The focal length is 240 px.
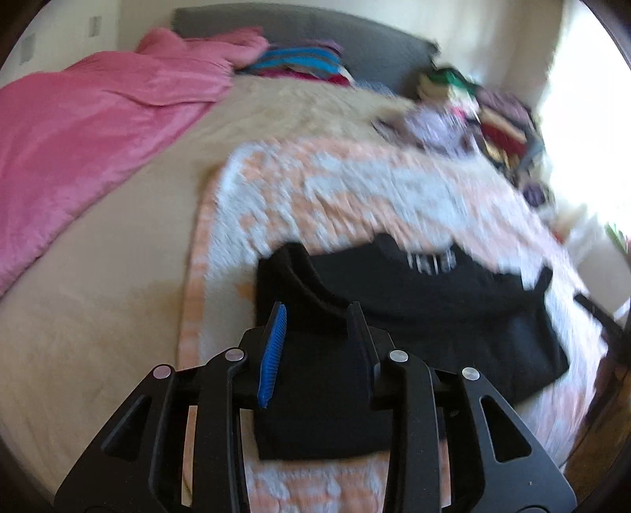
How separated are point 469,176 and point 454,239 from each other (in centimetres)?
42.6

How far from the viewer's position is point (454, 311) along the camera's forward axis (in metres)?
0.253

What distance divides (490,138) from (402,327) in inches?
74.65

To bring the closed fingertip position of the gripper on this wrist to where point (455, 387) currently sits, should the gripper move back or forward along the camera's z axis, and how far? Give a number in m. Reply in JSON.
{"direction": "back", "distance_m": 0.070}

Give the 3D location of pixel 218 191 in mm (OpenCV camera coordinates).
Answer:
(-141, -87, 329)

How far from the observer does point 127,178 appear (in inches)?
13.30

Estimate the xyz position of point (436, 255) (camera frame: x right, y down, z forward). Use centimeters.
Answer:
(16.8, 0.6, 30.6)

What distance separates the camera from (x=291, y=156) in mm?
423

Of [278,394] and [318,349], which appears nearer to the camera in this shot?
[278,394]

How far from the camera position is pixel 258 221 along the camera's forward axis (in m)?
0.305

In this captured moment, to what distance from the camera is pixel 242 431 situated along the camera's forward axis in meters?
0.147

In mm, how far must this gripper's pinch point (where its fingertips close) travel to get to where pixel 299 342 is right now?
72

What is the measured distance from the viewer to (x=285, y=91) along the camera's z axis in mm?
917

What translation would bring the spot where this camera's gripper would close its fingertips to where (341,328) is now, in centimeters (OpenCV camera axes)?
(2.2, 3.0, 6.7)

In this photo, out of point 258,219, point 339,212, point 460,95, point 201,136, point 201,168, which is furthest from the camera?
point 460,95

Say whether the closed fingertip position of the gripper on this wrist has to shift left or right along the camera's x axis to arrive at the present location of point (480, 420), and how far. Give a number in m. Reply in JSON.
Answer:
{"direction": "right", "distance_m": 0.045}

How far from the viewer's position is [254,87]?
3.047 feet

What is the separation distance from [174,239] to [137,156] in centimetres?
24.7

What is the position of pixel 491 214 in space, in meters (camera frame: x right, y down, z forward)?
(0.446, -0.093, 0.490)

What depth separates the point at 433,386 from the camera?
63mm

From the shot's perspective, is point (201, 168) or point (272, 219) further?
point (201, 168)

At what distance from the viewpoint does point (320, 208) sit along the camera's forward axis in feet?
1.136

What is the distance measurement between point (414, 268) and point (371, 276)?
6.8 centimetres

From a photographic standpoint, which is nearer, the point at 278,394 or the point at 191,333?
the point at 278,394

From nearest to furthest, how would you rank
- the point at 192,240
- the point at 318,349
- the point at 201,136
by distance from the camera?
1. the point at 318,349
2. the point at 192,240
3. the point at 201,136

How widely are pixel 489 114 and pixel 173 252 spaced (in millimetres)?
2045

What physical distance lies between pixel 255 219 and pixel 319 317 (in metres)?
0.166
